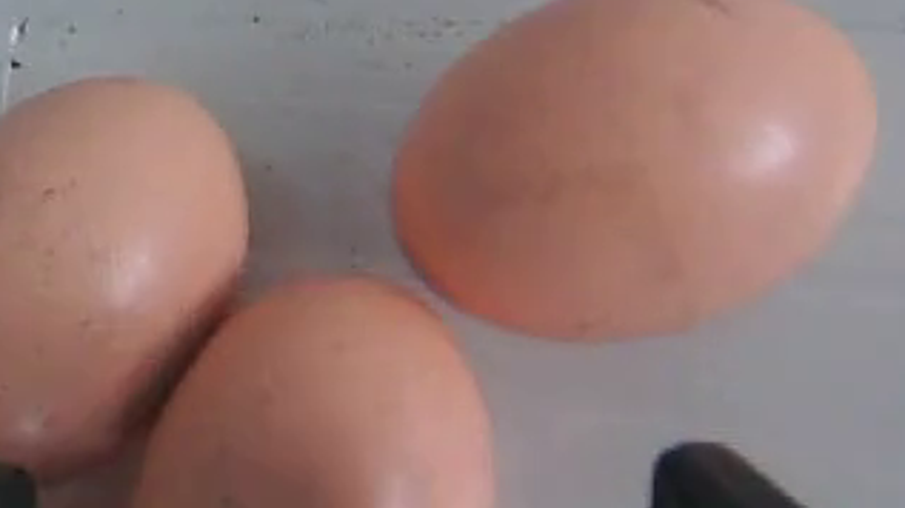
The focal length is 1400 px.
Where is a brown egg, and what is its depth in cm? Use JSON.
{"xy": [649, 149], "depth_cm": 15.4}
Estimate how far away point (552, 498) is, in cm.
19.4
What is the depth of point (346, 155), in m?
0.210
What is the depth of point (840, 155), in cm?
16.1
